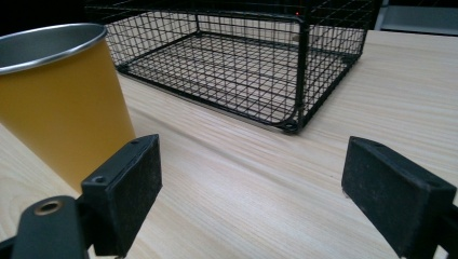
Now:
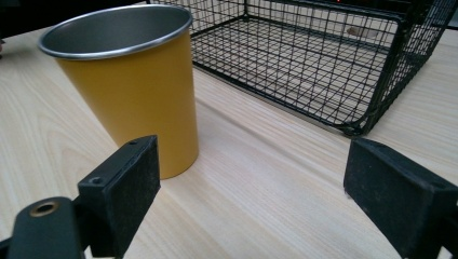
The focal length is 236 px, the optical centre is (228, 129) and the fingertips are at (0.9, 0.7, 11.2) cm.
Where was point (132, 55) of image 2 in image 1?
[42, 67]
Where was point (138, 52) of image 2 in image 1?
[49, 63]
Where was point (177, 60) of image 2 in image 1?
[97, 71]
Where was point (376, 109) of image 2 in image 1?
[302, 104]
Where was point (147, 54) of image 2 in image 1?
[60, 66]
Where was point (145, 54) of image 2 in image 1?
[58, 66]
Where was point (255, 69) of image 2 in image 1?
[203, 80]
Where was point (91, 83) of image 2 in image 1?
[3, 103]
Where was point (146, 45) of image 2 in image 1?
[57, 56]
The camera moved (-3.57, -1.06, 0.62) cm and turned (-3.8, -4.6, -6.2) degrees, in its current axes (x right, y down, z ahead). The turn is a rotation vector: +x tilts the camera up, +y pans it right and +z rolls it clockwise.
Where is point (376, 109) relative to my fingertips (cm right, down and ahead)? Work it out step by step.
In image 1: (302, 104)
Lens distortion: small
With the camera's turn undone = (302, 104) rotated by (3.8, 4.6, 6.2) degrees = (327, 97)
Parallax in x = 327 − 376 = -49 px
Pixels from centre = 327 − 228 = 99 px
Depth = (focal length × move right − pixels from centre × move ahead) ÷ parallax = (236 × (-3.57) − 99 × 0.62) ÷ (-49) = (-842.52 − 61.38) ÷ (-49) = -903.9 ÷ (-49) = 18.4 cm
Right of the camera ≈ 11.7 cm
Down from the camera ≈ -1.6 cm
From the fingertips = (right, down, depth) − fingertips = (11.7, -1.6, 18.4) − (0.9, 0.7, 11.2) = (10.8, -2.3, 7.2) cm
Between the fingers? no
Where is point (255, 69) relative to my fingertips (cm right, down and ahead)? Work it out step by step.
In image 1: (203, 80)
Lens distortion: small
With the camera's turn undone = (203, 80) rotated by (3.8, 4.6, 6.2) degrees = (228, 62)
Parallax in x = 228 − 255 = -27 px
Pixels from centre = 228 − 228 = 0 px
Depth = (focal length × move right − pixels from centre × move ahead) ÷ parallax = (236 × (-3.57) − 0 × 0.62) ÷ (-27) = (-842.52 − 0) ÷ (-27) = -842.52 ÷ (-27) = 31.2 cm
Right of the camera = (x − centre x) × depth ÷ focal length = (255 − 228) × 31.2 ÷ 236 = 3.6 cm
Down from the camera = (y − centre y) × depth ÷ focal length = (69 − 129) × 31.2 ÷ 236 = -7.9 cm
From the fingertips = (right, down, depth) − fingertips = (3.6, -7.9, 31.2) − (0.9, 0.7, 11.2) = (2.7, -8.6, 20.0) cm
Between the fingers? no
